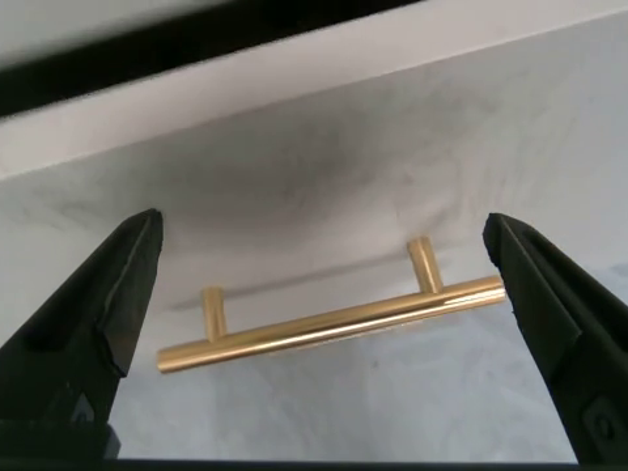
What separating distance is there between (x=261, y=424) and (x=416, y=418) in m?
0.227

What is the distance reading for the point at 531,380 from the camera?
0.593 m

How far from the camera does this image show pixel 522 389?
0.590m

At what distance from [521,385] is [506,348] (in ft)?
0.165

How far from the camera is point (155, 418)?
667mm

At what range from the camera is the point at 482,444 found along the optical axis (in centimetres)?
57.2

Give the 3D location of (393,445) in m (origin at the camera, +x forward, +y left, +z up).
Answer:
(0.591, -0.108, -0.288)

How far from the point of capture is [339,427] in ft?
2.013

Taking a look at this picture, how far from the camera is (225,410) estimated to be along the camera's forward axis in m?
0.652

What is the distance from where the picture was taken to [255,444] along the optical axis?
625 mm

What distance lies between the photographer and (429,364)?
624 mm

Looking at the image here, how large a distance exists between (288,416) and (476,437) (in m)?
0.261

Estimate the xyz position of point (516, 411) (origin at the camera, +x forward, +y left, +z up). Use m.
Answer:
(0.580, -0.269, -0.235)

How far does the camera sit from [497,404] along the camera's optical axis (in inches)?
23.12

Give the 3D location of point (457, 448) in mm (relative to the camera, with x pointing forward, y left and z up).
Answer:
(575, -190, -283)
